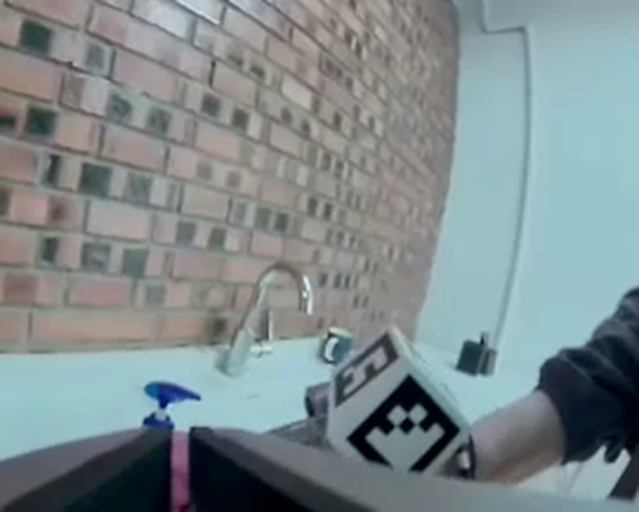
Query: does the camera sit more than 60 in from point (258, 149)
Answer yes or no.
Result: No.
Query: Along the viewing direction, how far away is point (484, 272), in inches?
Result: 70.7 in.
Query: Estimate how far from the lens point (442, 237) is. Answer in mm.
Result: 1909 mm.
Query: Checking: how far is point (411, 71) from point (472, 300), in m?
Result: 1.063 m.
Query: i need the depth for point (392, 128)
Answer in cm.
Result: 125.3 cm.
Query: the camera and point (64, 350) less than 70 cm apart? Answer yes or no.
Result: Yes.
